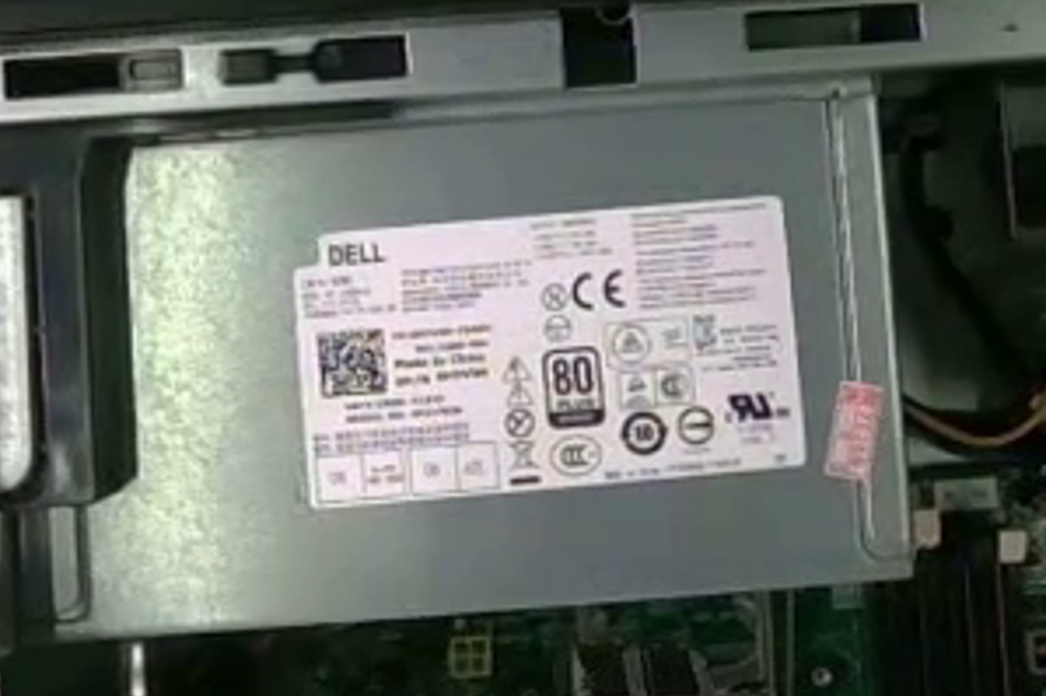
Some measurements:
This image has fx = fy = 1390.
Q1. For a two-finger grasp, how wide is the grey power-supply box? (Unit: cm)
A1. 7.7 cm.

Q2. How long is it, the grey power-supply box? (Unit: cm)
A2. 11.8 cm.

